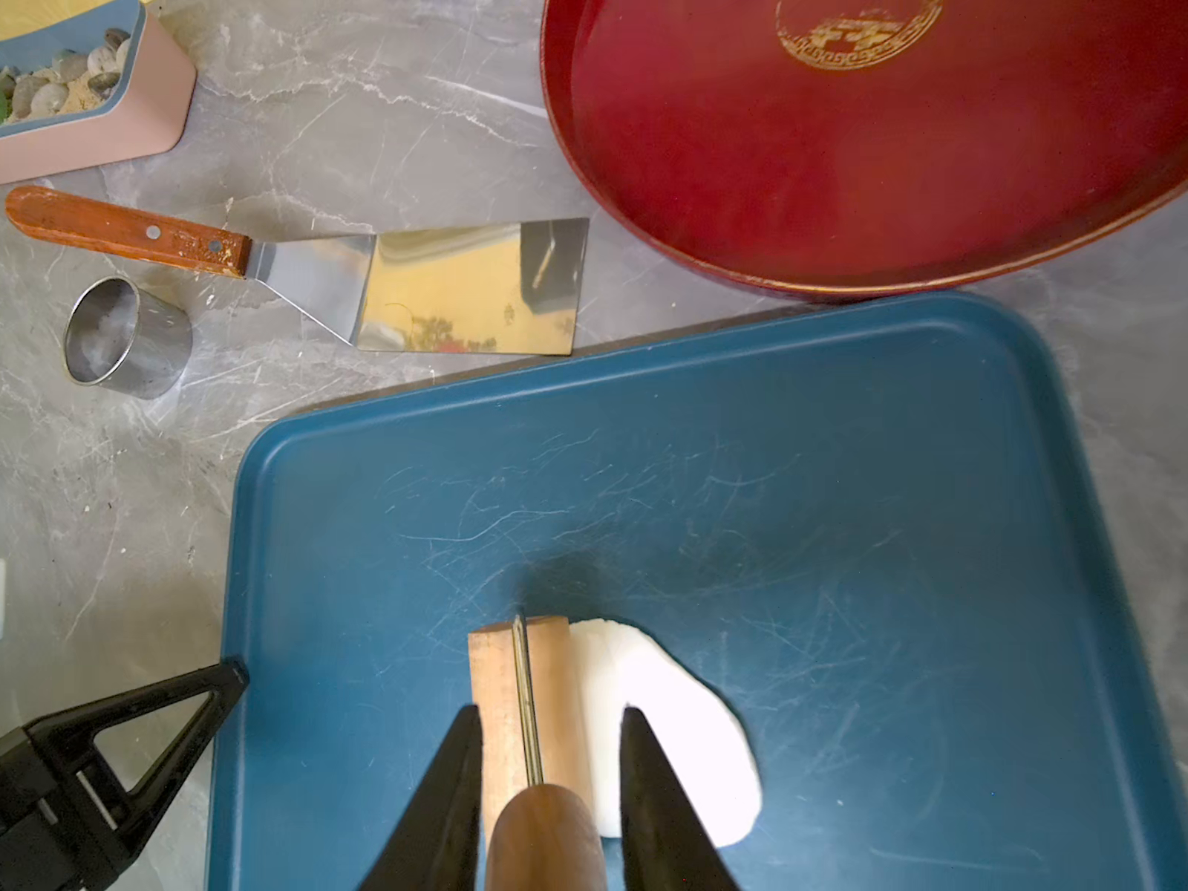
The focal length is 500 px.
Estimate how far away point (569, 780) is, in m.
0.174
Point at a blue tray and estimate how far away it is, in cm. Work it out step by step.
Pixel: (806, 493)
Opposite edges: (227, 592), (1123, 592)
Apparent span = 1123 − 227 = 896 px
Physical span ≈ 38.5 cm
Depth = focal length × physical span ÷ apparent span = 500 × 38.5 ÷ 896 = 21.5 cm
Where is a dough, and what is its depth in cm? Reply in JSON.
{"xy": [628, 673], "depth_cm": 20.9}
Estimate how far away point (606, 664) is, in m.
0.212
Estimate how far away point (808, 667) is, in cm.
19.3
